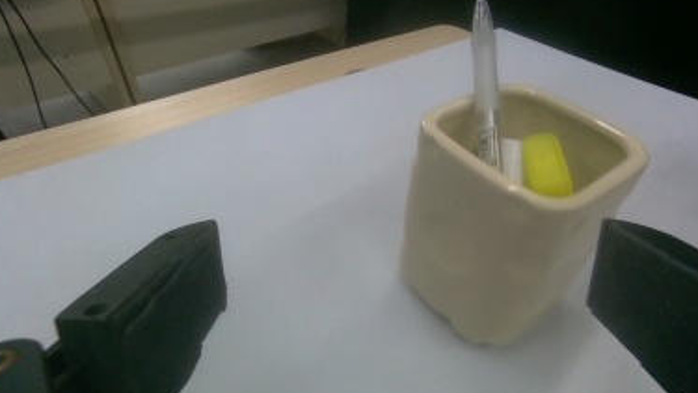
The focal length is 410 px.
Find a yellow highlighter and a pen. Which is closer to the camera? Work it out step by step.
Yellow highlighter: at (548, 179), depth ≈ 14.6 cm
Pen: at (483, 32), depth ≈ 19.5 cm
Comparison: 14.6 < 19.5
Closer: yellow highlighter
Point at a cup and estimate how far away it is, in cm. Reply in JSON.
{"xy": [499, 243], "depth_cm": 16.2}
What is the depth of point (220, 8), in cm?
141.8
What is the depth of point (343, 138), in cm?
36.1
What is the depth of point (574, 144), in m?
0.201
